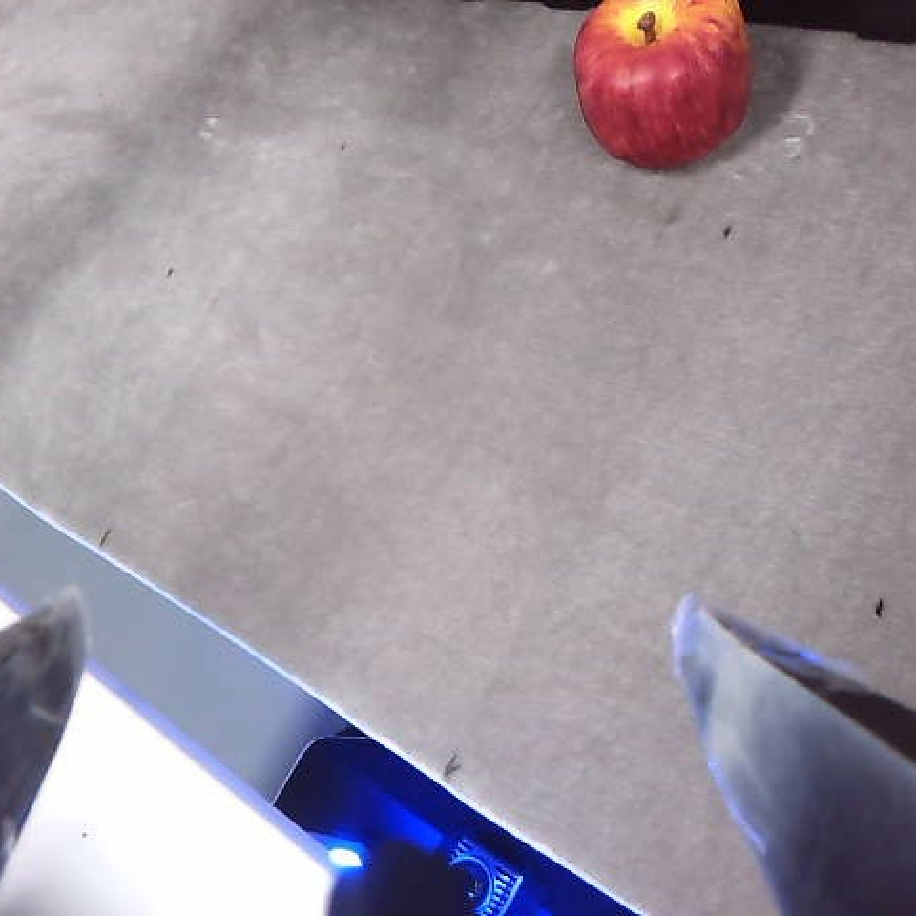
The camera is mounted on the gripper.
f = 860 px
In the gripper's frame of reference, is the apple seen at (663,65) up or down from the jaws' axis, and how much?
9.2 cm up

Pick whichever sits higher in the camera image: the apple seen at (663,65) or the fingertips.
the apple seen at (663,65)

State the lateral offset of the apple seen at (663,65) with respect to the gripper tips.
10.7 cm to the right

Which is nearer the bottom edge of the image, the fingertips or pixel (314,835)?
pixel (314,835)

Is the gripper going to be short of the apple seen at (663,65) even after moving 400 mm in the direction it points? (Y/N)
N

